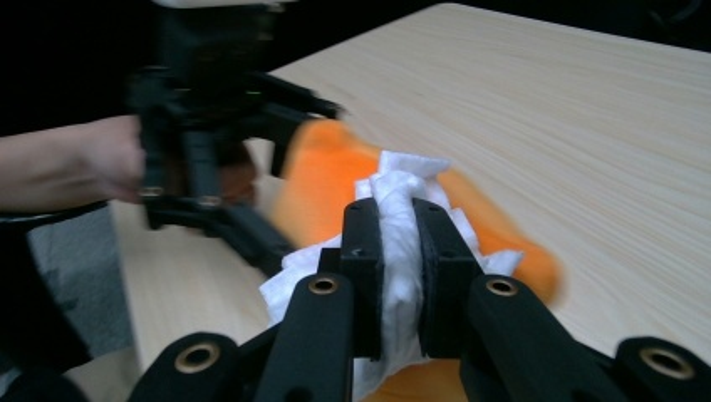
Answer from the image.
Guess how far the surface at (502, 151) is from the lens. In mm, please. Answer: 326mm.
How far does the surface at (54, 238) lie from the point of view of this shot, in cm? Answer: 145.6cm.
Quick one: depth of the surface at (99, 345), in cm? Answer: 106.2cm.
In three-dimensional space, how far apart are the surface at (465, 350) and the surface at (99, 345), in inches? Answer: 51.8in.
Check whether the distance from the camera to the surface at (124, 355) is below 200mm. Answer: No.
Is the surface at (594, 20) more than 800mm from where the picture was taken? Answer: Yes.
